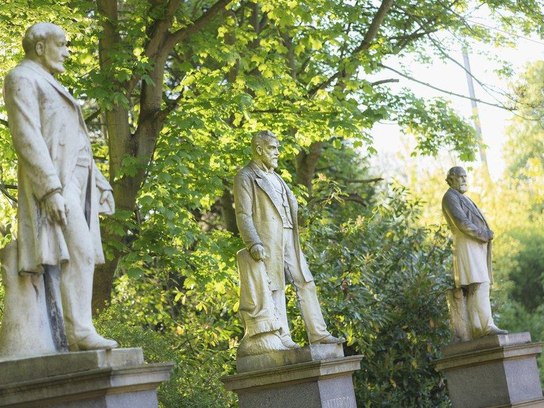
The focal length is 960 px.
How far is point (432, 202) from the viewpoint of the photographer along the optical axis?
30439 millimetres

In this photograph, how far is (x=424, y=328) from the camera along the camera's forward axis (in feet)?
49.4

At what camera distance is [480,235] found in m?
11.3

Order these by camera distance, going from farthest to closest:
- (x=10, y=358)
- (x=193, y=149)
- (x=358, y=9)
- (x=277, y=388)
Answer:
(x=358, y=9) > (x=193, y=149) > (x=277, y=388) > (x=10, y=358)

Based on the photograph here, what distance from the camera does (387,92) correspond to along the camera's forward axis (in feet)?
56.4

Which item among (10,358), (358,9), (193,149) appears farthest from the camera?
(358,9)

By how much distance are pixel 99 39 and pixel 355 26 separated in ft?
18.0

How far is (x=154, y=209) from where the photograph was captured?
1340 centimetres

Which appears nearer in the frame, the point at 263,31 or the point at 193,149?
the point at 193,149

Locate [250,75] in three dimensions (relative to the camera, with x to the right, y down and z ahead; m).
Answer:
(-0.33, -1.97, 14.73)

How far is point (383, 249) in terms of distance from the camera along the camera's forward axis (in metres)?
15.5

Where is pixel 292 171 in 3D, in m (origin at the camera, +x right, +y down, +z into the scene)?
(0.41, -0.64, 18.84)

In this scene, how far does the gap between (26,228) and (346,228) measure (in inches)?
391

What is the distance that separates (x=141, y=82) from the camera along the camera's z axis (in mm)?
14445

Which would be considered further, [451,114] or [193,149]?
[451,114]

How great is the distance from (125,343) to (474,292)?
4307 millimetres

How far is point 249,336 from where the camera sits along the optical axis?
9.00 m

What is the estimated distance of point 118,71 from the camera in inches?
504

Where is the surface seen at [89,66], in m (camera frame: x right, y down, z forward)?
(-2.71, -2.04, 14.29)

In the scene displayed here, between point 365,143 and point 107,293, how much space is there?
567 centimetres

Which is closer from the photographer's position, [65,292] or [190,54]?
[65,292]

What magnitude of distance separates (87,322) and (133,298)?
38.4 feet

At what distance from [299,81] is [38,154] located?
1199 cm
